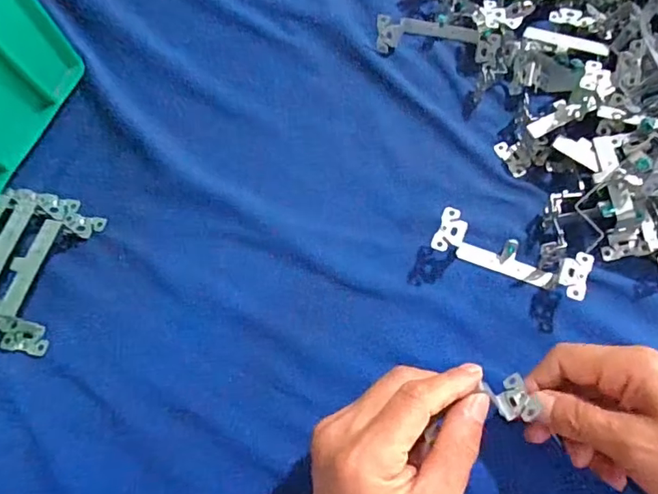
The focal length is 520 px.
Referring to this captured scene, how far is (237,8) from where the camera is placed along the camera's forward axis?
497mm

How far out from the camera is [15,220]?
40.4cm

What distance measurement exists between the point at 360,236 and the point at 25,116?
283mm

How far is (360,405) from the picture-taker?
271 millimetres

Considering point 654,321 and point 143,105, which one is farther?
point 143,105

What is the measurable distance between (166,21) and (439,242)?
0.341m

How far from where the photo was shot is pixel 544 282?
1.164ft

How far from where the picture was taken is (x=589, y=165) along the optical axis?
353 mm

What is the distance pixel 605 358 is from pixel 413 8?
350mm

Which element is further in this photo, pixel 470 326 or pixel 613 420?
pixel 470 326

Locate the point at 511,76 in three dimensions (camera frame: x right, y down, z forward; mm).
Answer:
(153, -143, 413)

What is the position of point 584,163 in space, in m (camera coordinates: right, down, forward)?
(0.187, -0.061, 0.355)

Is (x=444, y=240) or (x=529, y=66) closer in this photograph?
(x=444, y=240)

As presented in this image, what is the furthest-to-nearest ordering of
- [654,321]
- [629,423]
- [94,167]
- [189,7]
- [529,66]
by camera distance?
[189,7], [94,167], [529,66], [654,321], [629,423]

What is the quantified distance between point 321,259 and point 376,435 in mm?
165

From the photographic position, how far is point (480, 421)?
26.4cm

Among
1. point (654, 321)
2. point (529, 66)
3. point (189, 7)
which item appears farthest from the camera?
point (189, 7)

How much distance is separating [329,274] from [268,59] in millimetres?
210

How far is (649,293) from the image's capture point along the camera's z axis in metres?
0.337

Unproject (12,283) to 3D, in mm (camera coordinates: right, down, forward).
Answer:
(-208, 24, 385)

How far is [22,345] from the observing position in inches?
15.46

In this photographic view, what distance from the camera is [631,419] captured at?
24.6cm

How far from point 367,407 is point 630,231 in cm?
22.8
